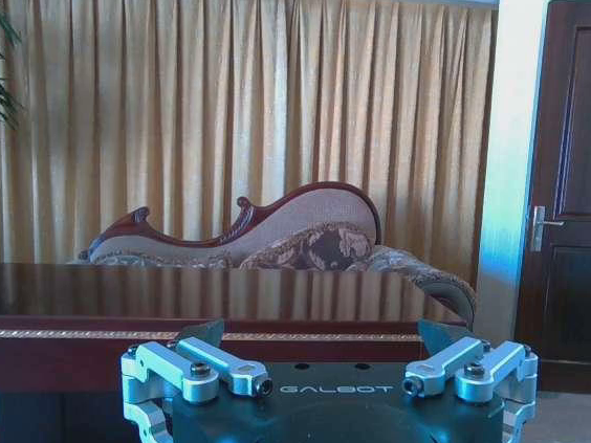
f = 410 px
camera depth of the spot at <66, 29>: 2.7 metres
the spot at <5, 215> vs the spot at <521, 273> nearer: the spot at <521, 273>
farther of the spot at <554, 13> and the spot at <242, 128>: the spot at <242, 128>
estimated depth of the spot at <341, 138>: 2.9 metres
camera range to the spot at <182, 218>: 2.9 metres
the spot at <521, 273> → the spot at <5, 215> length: 3.2 metres
